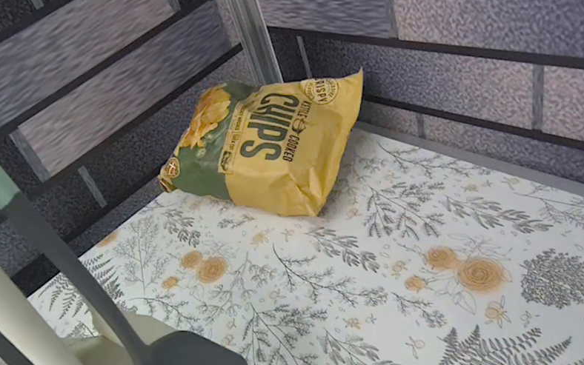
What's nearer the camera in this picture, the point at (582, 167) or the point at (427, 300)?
Should be the point at (427, 300).
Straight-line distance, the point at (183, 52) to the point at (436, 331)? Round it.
My estimate is 53 cm.
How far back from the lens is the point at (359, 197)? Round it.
I'd say 61 cm.
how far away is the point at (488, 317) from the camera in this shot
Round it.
I'd say 44 cm.
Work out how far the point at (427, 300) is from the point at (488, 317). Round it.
About 5 cm.
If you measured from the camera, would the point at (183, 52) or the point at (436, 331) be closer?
The point at (436, 331) sits closer.
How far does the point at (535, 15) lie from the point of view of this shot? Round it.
I'd estimate 50 cm.
